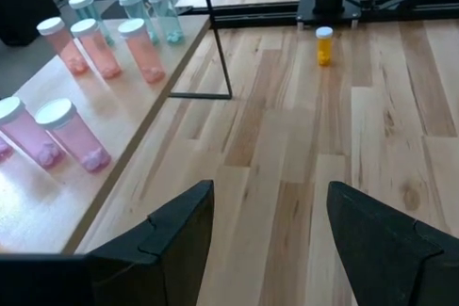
Operator: How far are the fingers' ends from the white cap at (55, 113)? Give it in metres. Digits only.
Robot: 0.178
